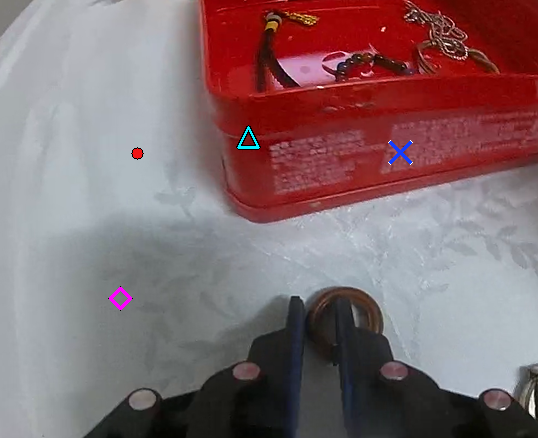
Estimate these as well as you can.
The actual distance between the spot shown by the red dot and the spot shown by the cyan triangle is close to 10.1 cm.
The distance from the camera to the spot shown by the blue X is 12.2 cm.
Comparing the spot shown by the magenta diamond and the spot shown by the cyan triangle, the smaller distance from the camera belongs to the spot shown by the cyan triangle.
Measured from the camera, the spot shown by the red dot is 17.7 cm away.
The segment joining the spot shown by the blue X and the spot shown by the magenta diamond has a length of 13.2 cm.
